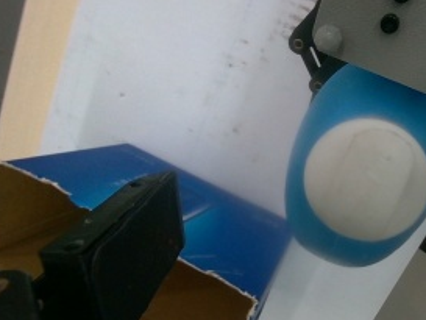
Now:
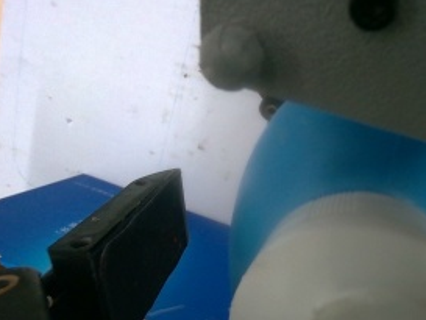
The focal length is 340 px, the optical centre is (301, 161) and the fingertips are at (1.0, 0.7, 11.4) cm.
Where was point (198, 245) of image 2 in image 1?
[226, 214]
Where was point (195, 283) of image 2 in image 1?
[224, 241]
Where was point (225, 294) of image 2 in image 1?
[249, 253]
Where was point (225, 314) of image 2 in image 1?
[251, 268]
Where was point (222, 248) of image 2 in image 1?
[246, 219]
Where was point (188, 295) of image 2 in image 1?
[218, 248]
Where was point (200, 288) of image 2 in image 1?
[228, 245]
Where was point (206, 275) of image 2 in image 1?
[233, 237]
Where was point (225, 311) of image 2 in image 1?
[251, 265]
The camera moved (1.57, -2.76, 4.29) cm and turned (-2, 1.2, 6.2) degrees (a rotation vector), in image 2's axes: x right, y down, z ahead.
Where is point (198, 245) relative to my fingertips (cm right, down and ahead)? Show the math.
In image 1: (226, 214)
Lens distortion: small
With the camera's turn undone = (226, 214) rotated by (2, -1.2, -6.2) degrees = (224, 210)
Shift in y = 210 - 245 = -35 px
Pixels from centre = 210 - 161 = 49 px
Depth = (focal length * move down - pixels from centre * move ahead) / shift = (340 * (-2.76) - 49 * 4.29) / (-35) = (-938.4 - 210.21) / (-35) = -1148.61 / (-35) = 32.8 cm
Right of the camera = (x - centre x) * depth / focal length = (198 - 301) * 32.8 / 340 = -9.9 cm
Down from the camera = (y - centre y) * depth / focal length = (245 - 161) * 32.8 / 340 = 8.1 cm
Offset = (right, down, depth) - fingertips = (-9.9, 8.1, 32.8) - (1.0, 0.7, 11.4) = (-10.9, 7.4, 21.4) cm
Between the fingers? no
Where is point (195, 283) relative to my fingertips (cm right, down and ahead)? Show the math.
In image 1: (224, 241)
Lens distortion: small
With the camera's turn undone = (224, 241) rotated by (2, -1.2, -6.2) degrees = (226, 237)
Shift in y = 237 - 283 = -46 px
Pixels from centre = 237 - 161 = 76 px
Depth = (focal length * move down - pixels from centre * move ahead) / shift = (340 * (-2.76) - 76 * 4.29) / (-46) = (-938.4 - 326.04) / (-46) = -1264.44 / (-46) = 27.5 cm
Right of the camera = (x - centre x) * depth / focal length = (195 - 301) * 27.5 / 340 = -8.6 cm
Down from the camera = (y - centre y) * depth / focal length = (283 - 161) * 27.5 / 340 = 9.9 cm
Offset = (right, down, depth) - fingertips = (-8.6, 9.9, 27.5) - (1.0, 0.7, 11.4) = (-9.6, 9.2, 16.1) cm
Between the fingers? no
